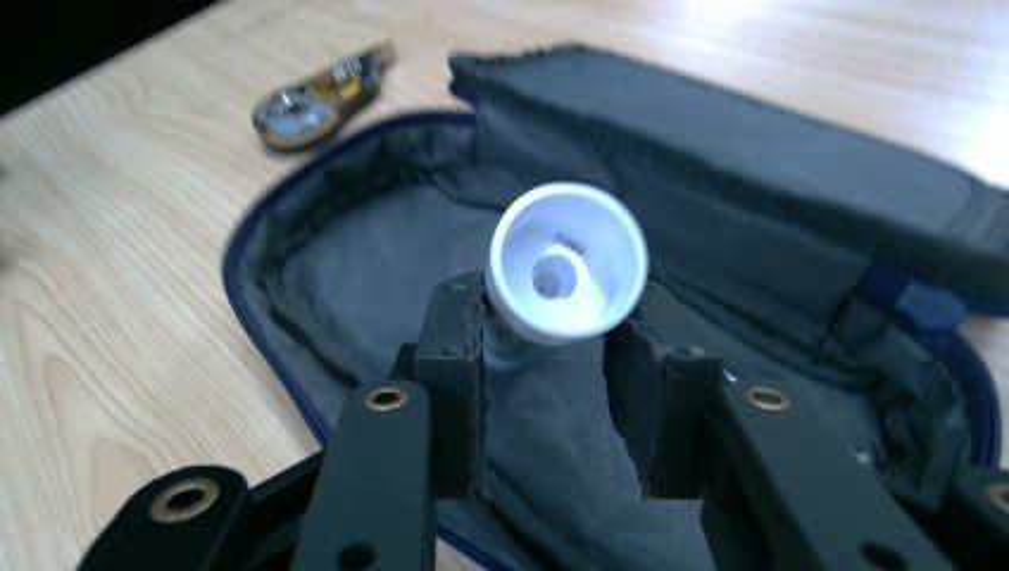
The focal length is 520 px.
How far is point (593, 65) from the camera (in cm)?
24.0
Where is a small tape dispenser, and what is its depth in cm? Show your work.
Pixel: (320, 96)
Endpoints: (258, 134), (383, 77)
Span in pixels = √((383 − 258)² + (134 − 77)²) = 137 px
True span ≈ 7.8 cm
Distance from the camera = focal length × true span ÷ span in pixels = 520 × 7.8 ÷ 137 = 29.6 cm
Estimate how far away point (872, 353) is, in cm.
14.1
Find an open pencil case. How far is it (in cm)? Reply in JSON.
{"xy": [358, 255], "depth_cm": 20.4}
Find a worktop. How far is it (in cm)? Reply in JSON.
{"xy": [108, 310], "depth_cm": 23.1}
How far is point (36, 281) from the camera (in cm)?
25.2
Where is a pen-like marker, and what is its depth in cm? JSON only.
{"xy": [567, 279], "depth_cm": 9.6}
